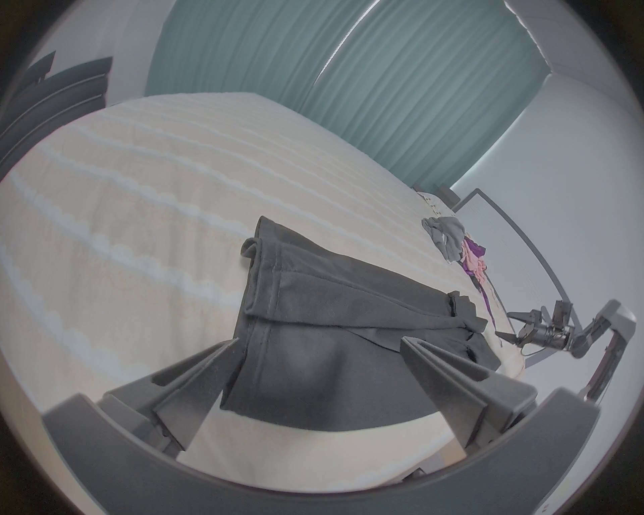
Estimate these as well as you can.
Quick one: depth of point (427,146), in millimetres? 1324
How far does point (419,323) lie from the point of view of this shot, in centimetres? 20.7
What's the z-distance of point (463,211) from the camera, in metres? 1.323
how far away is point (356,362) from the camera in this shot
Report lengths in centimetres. 14.2
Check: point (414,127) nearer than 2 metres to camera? Yes
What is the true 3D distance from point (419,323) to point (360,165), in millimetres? 723
